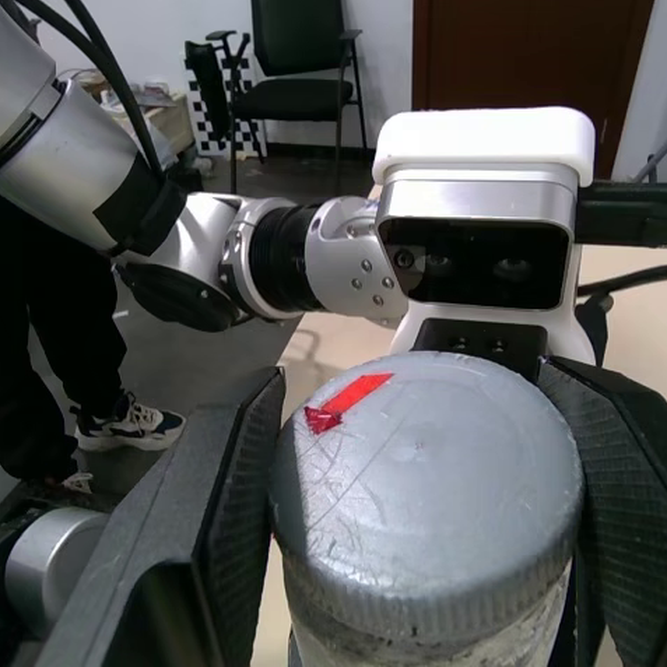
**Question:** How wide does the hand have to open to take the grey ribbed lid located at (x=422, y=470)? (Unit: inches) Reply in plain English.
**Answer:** To grasp the grey ribbed lid located at (x=422, y=470), the gripper must open about 1.7 in.

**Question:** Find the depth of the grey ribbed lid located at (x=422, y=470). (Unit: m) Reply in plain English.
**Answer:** The range from the camera to the grey ribbed lid located at (x=422, y=470) is 0.076 m.

